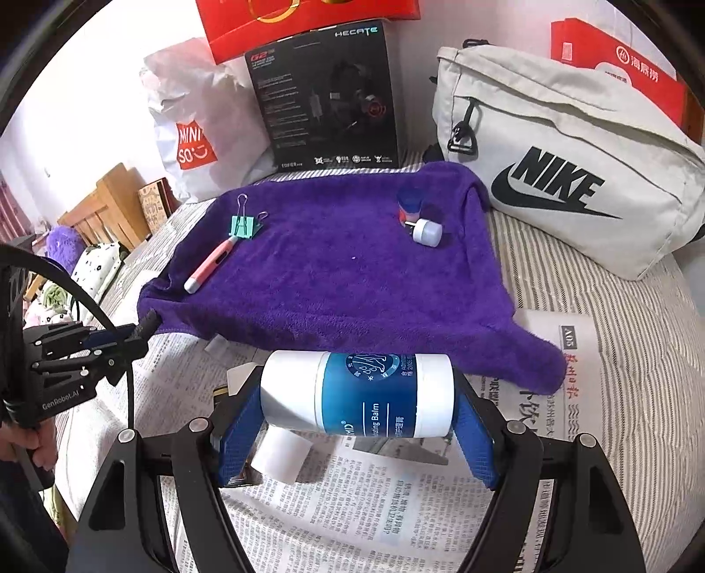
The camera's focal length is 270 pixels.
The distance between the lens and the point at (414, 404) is 9 cm.
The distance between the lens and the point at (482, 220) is 22 cm.
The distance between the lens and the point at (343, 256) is 26 cm.
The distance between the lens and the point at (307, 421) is 10 cm.
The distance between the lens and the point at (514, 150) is 21 cm.
